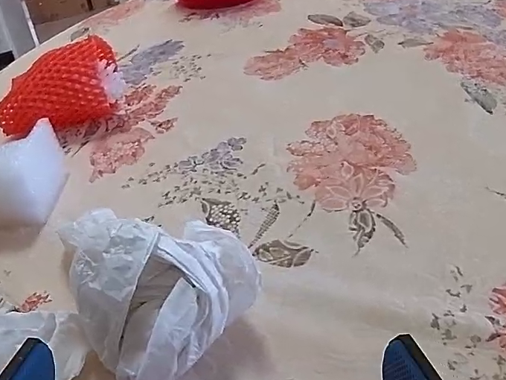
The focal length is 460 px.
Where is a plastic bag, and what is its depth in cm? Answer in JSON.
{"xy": [164, 298], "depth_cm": 18.1}
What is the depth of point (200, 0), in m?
0.600
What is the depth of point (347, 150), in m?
0.315
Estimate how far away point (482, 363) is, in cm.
18.1
